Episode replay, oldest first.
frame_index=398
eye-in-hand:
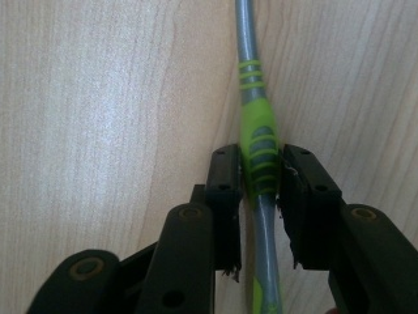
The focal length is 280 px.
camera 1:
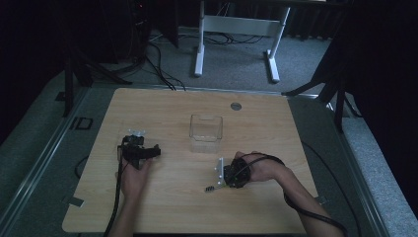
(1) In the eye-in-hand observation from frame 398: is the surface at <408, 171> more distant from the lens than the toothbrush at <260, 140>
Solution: yes
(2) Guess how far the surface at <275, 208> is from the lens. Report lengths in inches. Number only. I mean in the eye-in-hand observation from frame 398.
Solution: 3.5
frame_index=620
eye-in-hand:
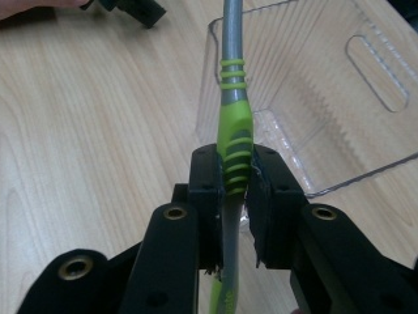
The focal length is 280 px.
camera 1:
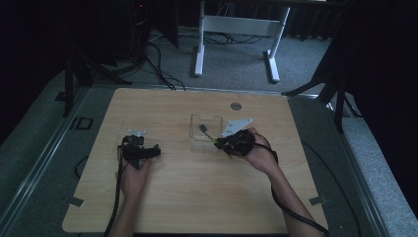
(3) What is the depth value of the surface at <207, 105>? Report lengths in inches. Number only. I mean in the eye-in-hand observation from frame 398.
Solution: 4.1
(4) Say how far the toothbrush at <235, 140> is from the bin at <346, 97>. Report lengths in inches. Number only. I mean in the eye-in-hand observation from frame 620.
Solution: 5.6
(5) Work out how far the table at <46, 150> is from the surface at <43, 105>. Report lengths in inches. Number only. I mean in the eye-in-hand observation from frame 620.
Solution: 1.7
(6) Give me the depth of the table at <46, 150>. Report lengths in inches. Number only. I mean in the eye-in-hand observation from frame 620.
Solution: 8.6
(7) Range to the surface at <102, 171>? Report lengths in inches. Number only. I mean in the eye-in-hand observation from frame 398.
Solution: 4.3
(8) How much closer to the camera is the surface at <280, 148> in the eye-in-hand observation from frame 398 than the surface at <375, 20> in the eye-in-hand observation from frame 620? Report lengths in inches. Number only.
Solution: 10.4
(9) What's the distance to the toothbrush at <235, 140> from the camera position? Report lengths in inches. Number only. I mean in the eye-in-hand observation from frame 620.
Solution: 3.7
